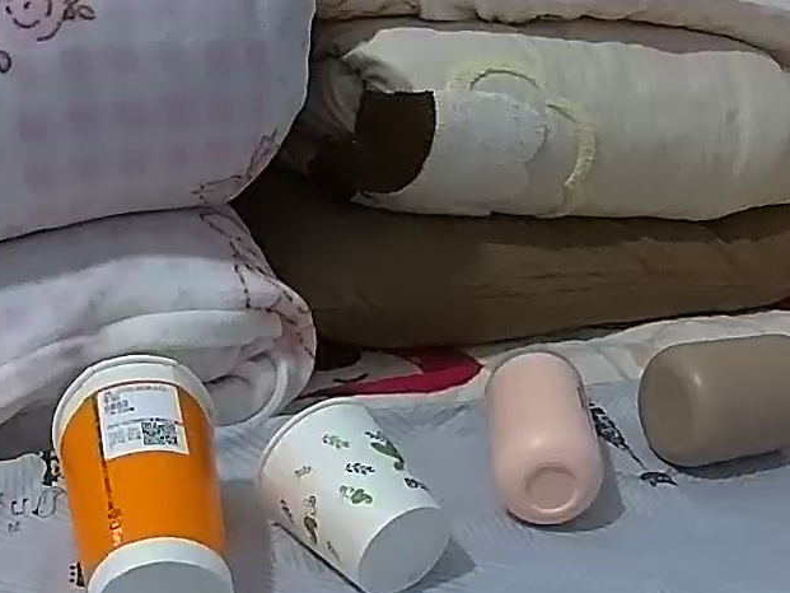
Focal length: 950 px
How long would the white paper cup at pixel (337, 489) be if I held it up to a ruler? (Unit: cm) About 10 cm
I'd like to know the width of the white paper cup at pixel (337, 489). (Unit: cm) About 6 cm
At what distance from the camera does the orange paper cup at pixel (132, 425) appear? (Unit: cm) About 43 cm
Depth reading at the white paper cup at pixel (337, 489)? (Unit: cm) About 44 cm
